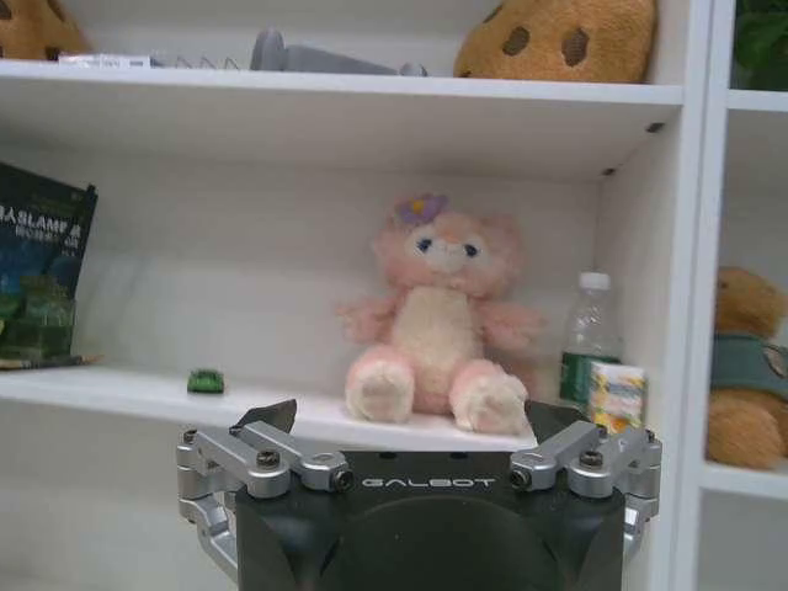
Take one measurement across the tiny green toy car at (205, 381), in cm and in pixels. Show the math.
Real span ≈ 3.7 cm
Edges: (188, 381), (223, 381)
Span in the image = 223 − 188 = 35 px
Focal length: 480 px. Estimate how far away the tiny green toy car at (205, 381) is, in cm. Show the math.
Depth = focal length × real span ÷ span in the image = 480 × 3.7 ÷ 35 = 50.7 cm
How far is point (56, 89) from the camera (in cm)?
53.4
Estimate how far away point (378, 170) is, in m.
0.712
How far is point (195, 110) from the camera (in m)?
0.557
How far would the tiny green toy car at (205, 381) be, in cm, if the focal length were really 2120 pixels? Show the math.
Depth = focal length × real span ÷ span in the image = 2120 × 3.7 ÷ 35 = 224.1 cm
